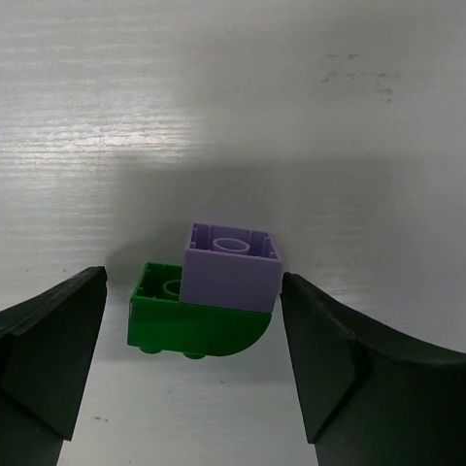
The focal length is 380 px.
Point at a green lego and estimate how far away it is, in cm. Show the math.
Location: (194, 330)
Edge pixels: (133, 295), (246, 348)
Apparent size = √((246 − 133)² + (348 − 295)²) = 125 px
True size ≈ 4.2 cm
Distance = focal length × true size / apparent size = 380 × 4.2 / 125 = 12.8 cm
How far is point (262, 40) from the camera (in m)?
0.133
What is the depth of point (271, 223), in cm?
15.3
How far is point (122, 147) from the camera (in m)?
0.145
